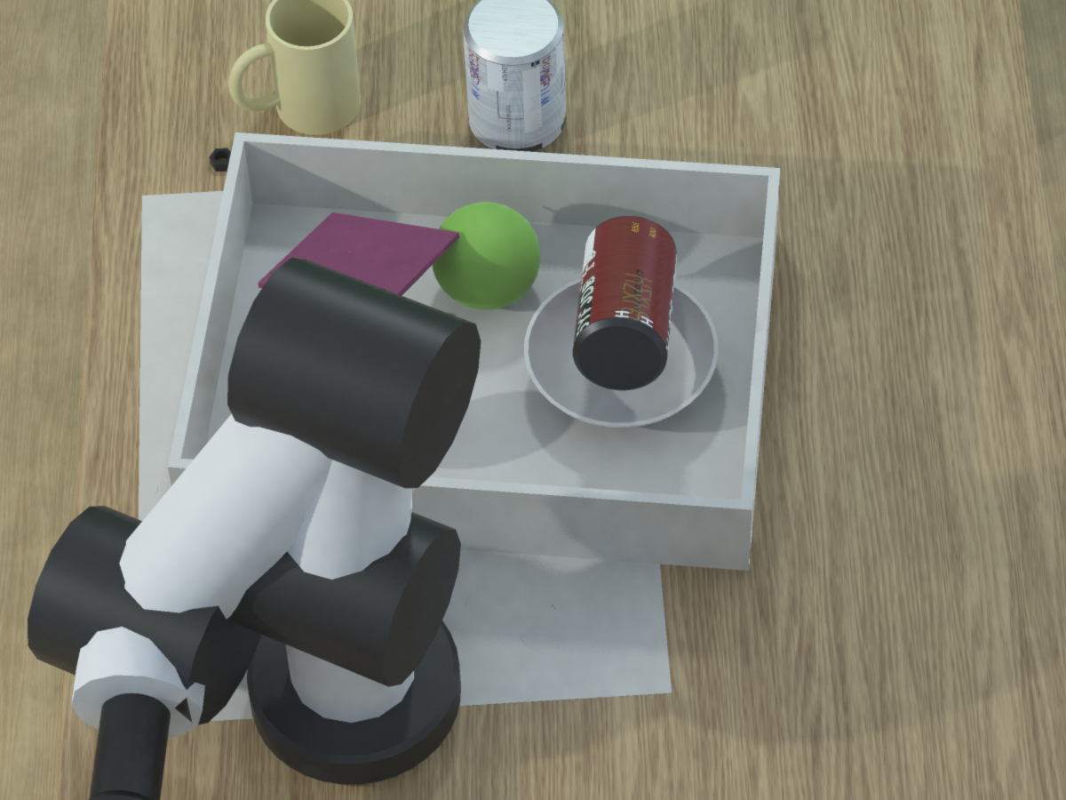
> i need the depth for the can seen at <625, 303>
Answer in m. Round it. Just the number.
2.4
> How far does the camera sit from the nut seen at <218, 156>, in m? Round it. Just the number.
2.7
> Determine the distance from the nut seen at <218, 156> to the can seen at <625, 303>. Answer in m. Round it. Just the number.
0.4
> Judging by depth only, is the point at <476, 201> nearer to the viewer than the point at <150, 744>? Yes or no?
no
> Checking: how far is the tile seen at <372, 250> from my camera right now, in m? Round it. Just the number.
2.5
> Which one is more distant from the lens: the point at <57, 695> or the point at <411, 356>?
point at <57, 695>
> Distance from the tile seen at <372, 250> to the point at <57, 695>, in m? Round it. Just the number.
0.9
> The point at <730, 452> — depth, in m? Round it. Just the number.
2.5
